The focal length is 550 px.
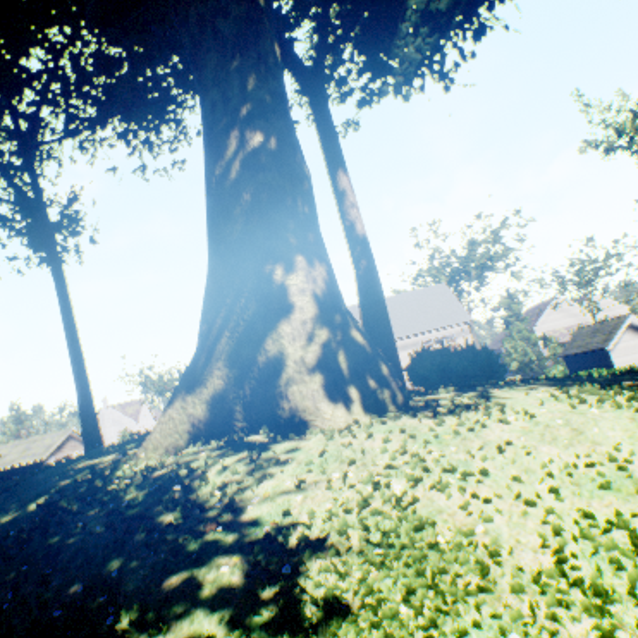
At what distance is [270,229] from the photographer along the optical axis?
29.4ft

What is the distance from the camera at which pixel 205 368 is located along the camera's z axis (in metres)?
9.22

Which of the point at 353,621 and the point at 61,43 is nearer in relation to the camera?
the point at 353,621

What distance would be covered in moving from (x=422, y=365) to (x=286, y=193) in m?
7.78

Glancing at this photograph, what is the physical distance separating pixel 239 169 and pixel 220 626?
6698mm

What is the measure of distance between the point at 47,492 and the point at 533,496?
8286mm

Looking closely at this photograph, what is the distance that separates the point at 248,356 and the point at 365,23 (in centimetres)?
1106

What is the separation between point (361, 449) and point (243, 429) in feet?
8.06

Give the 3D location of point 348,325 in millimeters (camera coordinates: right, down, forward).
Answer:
(431, 79, 9432)

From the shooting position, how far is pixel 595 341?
5484 centimetres

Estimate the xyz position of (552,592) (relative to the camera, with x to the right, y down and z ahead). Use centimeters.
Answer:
(156, 184, 421)

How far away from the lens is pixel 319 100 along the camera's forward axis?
15.5 meters

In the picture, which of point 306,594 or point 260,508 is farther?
point 260,508

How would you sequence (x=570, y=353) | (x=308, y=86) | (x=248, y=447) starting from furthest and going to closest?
(x=570, y=353) > (x=308, y=86) > (x=248, y=447)

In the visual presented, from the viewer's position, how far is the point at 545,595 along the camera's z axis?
416 centimetres

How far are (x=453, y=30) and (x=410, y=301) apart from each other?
3820 centimetres

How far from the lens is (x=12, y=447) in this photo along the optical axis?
5027 centimetres

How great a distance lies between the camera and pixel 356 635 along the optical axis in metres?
4.32

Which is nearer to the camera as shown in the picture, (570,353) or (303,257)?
(303,257)

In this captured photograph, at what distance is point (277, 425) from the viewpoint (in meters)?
8.66

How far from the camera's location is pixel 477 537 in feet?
16.6

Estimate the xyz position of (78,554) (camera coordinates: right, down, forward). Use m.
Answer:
(-2.94, 2.83, 6.60)

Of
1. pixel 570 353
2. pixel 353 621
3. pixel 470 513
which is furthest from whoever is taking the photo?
pixel 570 353
